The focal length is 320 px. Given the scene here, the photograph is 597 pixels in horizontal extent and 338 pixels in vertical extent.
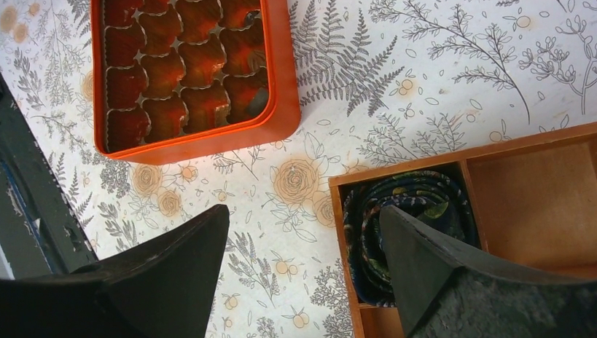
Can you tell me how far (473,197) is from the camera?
19.2 centimetres

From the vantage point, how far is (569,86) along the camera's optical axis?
8.68 inches

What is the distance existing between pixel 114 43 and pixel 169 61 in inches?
2.64

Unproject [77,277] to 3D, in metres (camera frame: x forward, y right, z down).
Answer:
(0.067, -0.047, 0.023)

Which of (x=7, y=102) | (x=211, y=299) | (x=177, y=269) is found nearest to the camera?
(x=177, y=269)

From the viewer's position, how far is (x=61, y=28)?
422 mm

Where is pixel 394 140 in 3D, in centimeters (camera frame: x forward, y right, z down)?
(25.9, 8.0, -2.4)

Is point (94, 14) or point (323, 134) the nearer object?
point (323, 134)

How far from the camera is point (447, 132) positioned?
0.24 m

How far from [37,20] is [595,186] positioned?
64.3 cm

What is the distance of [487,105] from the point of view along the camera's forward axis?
238 millimetres

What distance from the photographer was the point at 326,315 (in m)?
0.26

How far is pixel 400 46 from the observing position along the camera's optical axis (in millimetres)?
266

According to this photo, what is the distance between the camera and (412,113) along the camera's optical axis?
0.26 metres

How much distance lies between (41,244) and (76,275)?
42.1cm

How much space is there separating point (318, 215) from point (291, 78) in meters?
0.12

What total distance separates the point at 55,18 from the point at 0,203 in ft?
0.84

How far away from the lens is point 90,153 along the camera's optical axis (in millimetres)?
379

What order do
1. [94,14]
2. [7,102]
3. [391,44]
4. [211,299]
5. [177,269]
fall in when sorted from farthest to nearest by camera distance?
[7,102], [94,14], [391,44], [211,299], [177,269]

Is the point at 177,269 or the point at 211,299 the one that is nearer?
the point at 177,269

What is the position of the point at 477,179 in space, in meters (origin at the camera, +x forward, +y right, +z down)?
(0.231, 0.134, 0.008)

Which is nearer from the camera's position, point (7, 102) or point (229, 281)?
point (229, 281)

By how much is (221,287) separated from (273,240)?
72 mm
